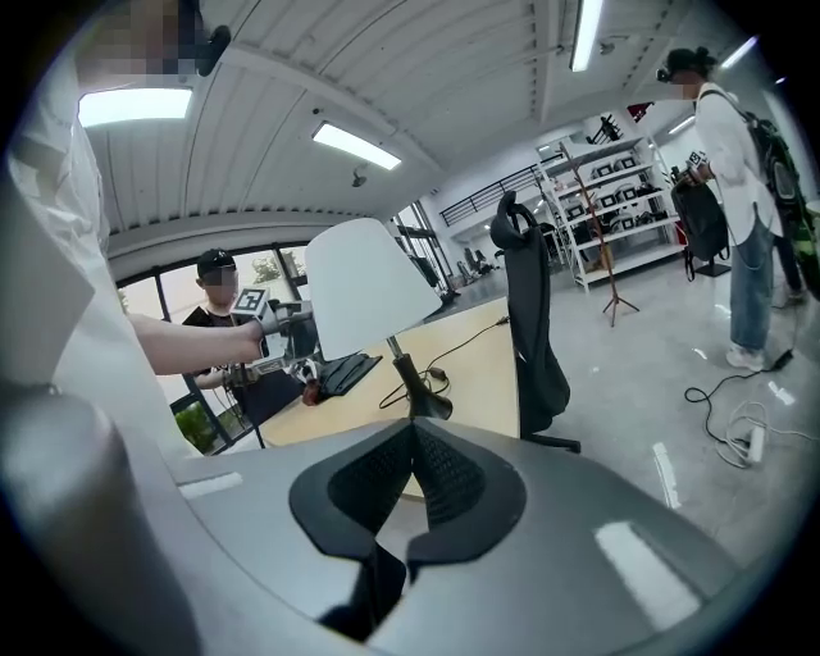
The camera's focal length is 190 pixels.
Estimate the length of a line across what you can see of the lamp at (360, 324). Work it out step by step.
Actual size ~ 15.3 cm
Opposite edges: (318, 331), (430, 314)
Apparent size = sqrt((430 - 318)**2 + (331 - 314)**2) = 113 px
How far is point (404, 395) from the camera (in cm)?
47.9
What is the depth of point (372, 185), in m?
2.789
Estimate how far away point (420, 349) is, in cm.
78.8
